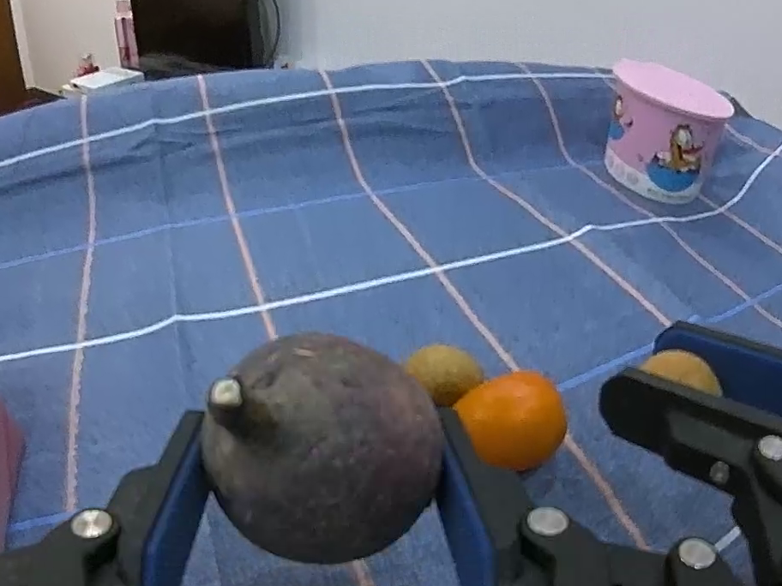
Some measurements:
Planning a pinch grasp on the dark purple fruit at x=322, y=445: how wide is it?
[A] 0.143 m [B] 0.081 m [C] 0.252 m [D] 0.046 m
D
